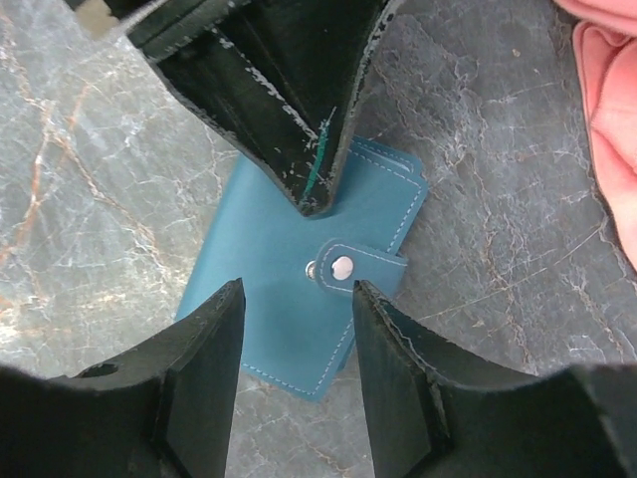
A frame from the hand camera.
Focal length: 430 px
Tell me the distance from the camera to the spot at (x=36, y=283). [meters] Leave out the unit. 0.193
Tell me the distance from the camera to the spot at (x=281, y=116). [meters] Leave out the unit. 0.134
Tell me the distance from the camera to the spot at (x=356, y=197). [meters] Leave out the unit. 0.173
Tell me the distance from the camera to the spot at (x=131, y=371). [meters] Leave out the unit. 0.071
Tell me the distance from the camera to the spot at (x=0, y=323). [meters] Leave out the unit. 0.195
